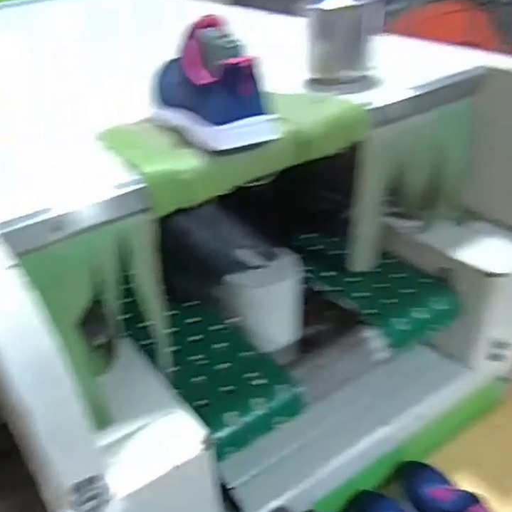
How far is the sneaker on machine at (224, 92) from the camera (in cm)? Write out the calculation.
Edges: (215, 14), (215, 152)
True size ≈ 13.9 cm
Size in pixels = 152 - 14 = 138 px
Focal length ≈ 550 px
Depth = focal length · true size / size in pixels = 550 · 13.9 / 138 = 55.4 cm
